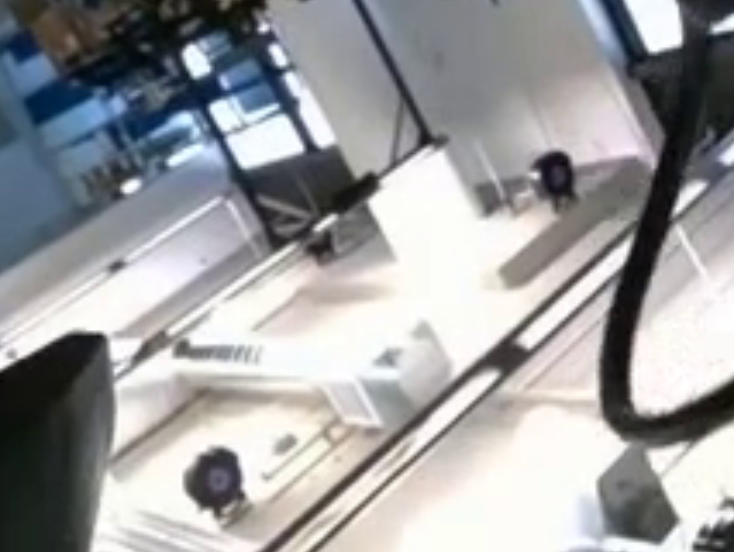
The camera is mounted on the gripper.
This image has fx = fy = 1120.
what is distance of the spot at pixel (x=522, y=94) to the camera

about 4.55 m

Which has the larger distance to the camera, the spot at pixel (x=191, y=319) or the spot at pixel (x=539, y=529)?

the spot at pixel (x=191, y=319)

which is nearer, the spot at pixel (x=22, y=501) or the spot at pixel (x=532, y=60)

the spot at pixel (x=22, y=501)

From this vantage point, how far off is the spot at pixel (x=384, y=215)?

about 4.66 m

Depth reading at the spot at pixel (x=273, y=436)?

about 4.35 m

Please give distance of the spot at pixel (x=191, y=319) from the spot at pixel (x=273, y=436).

about 0.59 m

